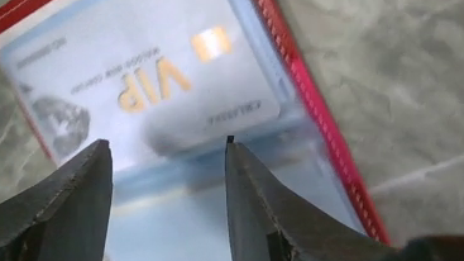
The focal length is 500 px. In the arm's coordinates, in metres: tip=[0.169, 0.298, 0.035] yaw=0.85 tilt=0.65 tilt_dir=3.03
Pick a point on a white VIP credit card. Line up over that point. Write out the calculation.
White VIP credit card: at (146, 66)
Going straight down, the gripper lands at: (186, 135)
Offset right in the picture ≈ -0.013 m
Offset up in the picture ≈ 0.021 m
Picture right, in the arm's axes = (cos(yaw), sin(yaw)) = (cos(0.85), sin(0.85)) = (0.660, 0.751)
Picture up, in the arm's axes = (-sin(yaw), cos(yaw)) = (-0.751, 0.660)
Move = offset right * picture right + offset up * picture up = -0.013 * (0.660, 0.751) + 0.021 * (-0.751, 0.660) = (-0.024, 0.004) m
Target = tip + move = (0.169, 0.298) + (-0.024, 0.004) = (0.145, 0.302) m
Length of the move = sqrt((-0.024)^2 + 0.004^2) = 0.024 m
Already lined up (within 0.02 m)? 0.024 >= 0.02, so no
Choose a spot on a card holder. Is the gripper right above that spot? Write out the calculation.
Card holder: at (168, 240)
Going straight down, the gripper lands at: (186, 135)
Offset right in the picture ≈ -0.008 m
Offset up in the picture ≈ -0.044 m
Picture right, in the arm's axes = (cos(yaw), sin(yaw)) = (cos(0.85), sin(0.85)) = (0.660, 0.751)
Picture up, in the arm's axes = (-sin(yaw), cos(yaw)) = (-0.751, 0.660)
Move = offset right * picture right + offset up * picture up = -0.008 * (0.660, 0.751) + (-0.044) * (-0.751, 0.660) = (0.028, -0.035) m
Target = tip + move = (0.169, 0.298) + (0.028, -0.035) = (0.197, 0.263) m
Length of the move = sqrt(0.028^2 + (-0.035)^2) = 0.045 m
Lined up (within 0.02 m)? 0.045 >= 0.02, so no
